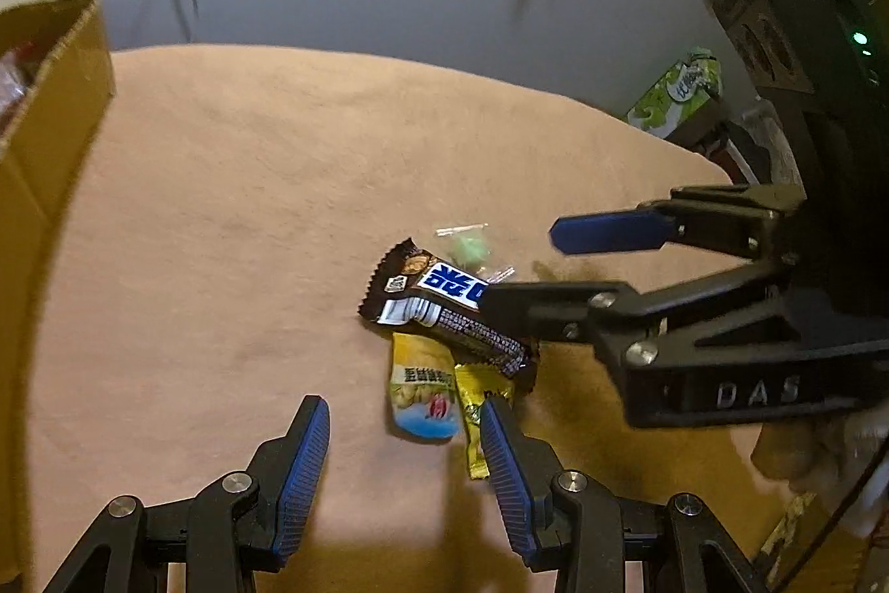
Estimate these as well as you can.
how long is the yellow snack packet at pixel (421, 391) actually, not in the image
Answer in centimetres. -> About 4.2 centimetres.
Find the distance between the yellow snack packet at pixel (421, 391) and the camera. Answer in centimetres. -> Around 14.3 centimetres.
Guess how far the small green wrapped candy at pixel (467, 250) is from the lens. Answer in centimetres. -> It's roughly 19.0 centimetres from the lens.
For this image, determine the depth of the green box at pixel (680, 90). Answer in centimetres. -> Roughly 62.7 centimetres.
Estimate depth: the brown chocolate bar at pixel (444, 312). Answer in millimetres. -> I'd say 156 millimetres.
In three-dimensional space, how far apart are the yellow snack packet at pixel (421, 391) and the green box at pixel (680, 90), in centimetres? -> It's about 89.8 centimetres.
